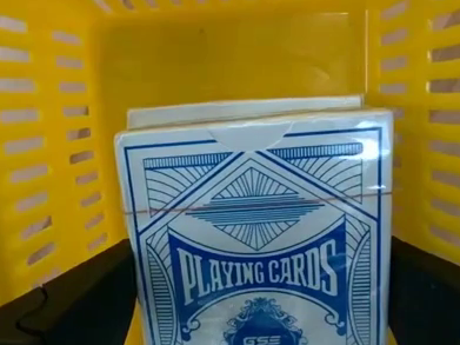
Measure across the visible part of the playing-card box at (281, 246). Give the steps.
Real size ≈ 6.0 cm
Edges: (132, 246), (388, 246)
Size in the image = 388 - 132 = 256 px
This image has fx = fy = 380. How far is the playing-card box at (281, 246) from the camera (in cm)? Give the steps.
Distance = focal length × real size / size in the image = 380 × 6.0 / 256 = 8.9 cm
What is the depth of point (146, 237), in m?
0.091
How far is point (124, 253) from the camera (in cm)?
9.4
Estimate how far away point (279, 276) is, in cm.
9.1
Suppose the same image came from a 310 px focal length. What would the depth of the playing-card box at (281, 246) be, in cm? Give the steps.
Distance = focal length × real size / size in the image = 310 × 6.0 / 256 = 7.3 cm
